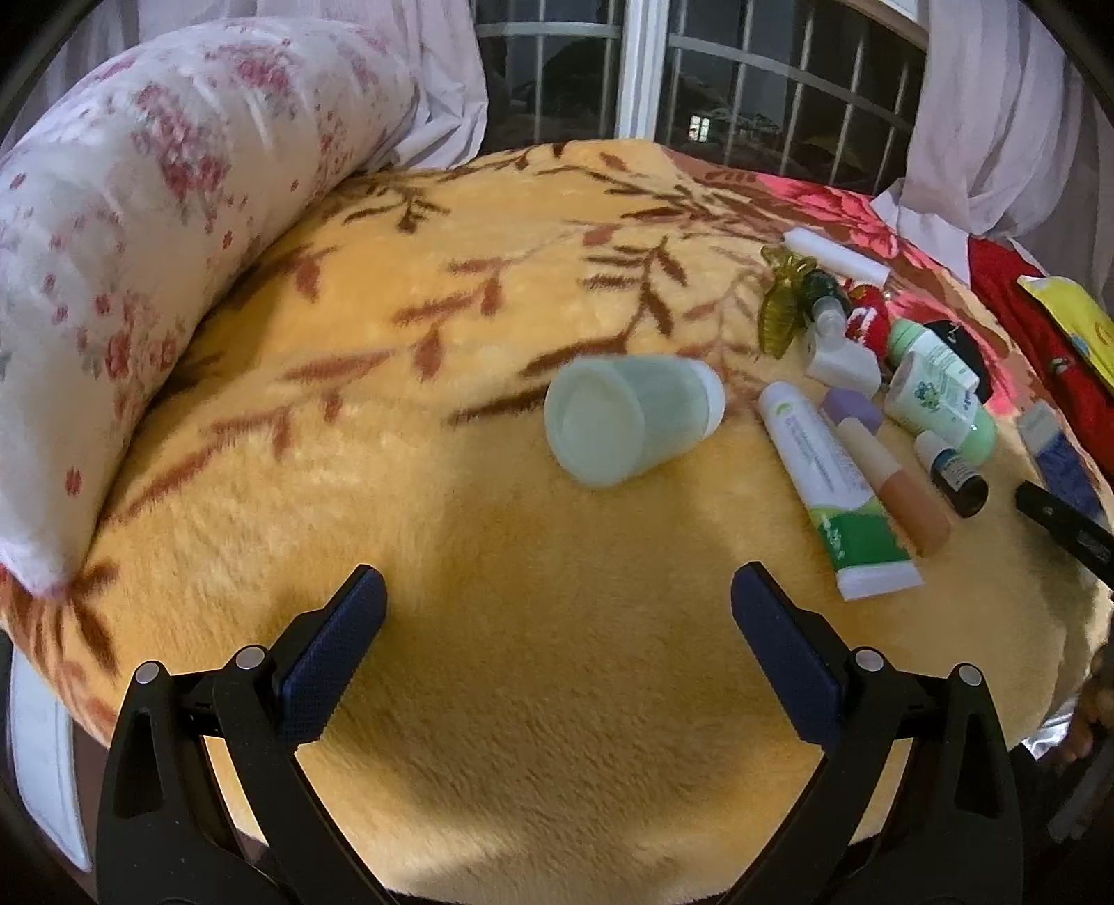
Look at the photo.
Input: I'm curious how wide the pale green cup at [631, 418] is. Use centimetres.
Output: 4.0 centimetres wide.
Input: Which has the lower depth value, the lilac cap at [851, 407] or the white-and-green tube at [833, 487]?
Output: The white-and-green tube is closer to the camera.
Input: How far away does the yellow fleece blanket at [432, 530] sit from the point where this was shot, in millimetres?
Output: The depth is 130 millimetres.
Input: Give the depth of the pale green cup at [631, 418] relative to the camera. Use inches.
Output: Roughly 5.0 inches.
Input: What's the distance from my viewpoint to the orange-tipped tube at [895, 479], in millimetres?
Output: Depth: 147 millimetres.
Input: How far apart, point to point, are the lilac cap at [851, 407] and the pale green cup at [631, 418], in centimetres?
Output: Approximately 15.2 centimetres.
